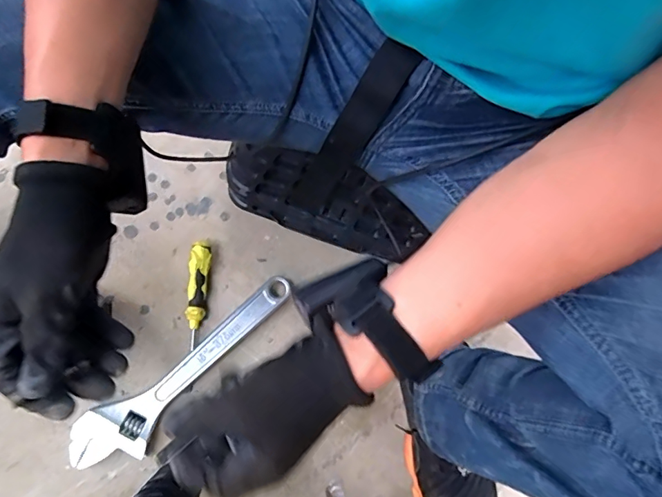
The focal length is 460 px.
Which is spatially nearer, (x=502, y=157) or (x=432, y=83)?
(x=432, y=83)

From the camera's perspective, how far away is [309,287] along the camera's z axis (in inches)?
13.87

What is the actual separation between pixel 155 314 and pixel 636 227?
1.789 feet

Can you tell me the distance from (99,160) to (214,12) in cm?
15.7

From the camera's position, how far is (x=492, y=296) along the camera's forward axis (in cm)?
28.0

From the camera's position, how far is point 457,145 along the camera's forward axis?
0.389 meters

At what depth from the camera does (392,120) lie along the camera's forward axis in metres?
0.385

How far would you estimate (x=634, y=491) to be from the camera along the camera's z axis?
31.2 cm

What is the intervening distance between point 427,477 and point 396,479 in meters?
0.058

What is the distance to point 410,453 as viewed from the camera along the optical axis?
23.52 inches

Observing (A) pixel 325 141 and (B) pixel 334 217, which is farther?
(B) pixel 334 217

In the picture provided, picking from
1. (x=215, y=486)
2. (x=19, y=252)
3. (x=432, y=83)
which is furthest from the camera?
(x=432, y=83)

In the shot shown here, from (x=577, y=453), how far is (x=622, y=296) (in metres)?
0.124

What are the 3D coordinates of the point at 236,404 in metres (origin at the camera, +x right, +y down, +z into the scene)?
(-0.058, 0.094, 0.273)

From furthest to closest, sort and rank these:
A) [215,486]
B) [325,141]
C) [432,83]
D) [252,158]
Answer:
1. [252,158]
2. [325,141]
3. [432,83]
4. [215,486]

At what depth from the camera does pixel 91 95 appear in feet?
0.881

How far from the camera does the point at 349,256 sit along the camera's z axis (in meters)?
0.686

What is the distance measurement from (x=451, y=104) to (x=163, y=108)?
0.757ft

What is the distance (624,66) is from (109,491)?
0.656 m

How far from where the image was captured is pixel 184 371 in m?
0.590

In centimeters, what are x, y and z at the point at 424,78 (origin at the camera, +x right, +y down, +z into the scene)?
(6.2, -12.0, 34.4)

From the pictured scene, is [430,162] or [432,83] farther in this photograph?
[430,162]

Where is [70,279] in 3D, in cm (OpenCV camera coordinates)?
(-15.0, 1.8, 24.3)
